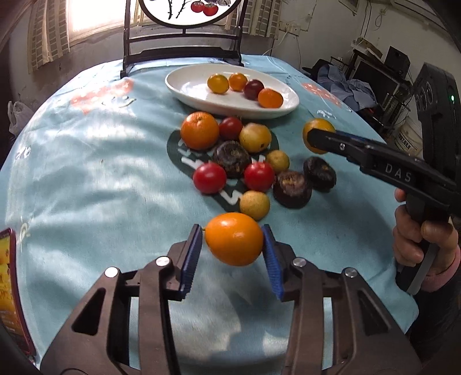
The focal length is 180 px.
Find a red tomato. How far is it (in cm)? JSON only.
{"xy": [258, 175], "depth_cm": 16.5}
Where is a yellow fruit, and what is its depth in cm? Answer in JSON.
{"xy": [255, 137], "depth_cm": 20.1}
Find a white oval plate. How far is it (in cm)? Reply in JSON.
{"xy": [186, 82], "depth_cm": 31.5}
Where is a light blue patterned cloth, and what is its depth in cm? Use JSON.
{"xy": [93, 193], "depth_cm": 14.4}
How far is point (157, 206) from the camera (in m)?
0.151
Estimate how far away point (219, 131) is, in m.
0.205
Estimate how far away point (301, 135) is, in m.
0.262
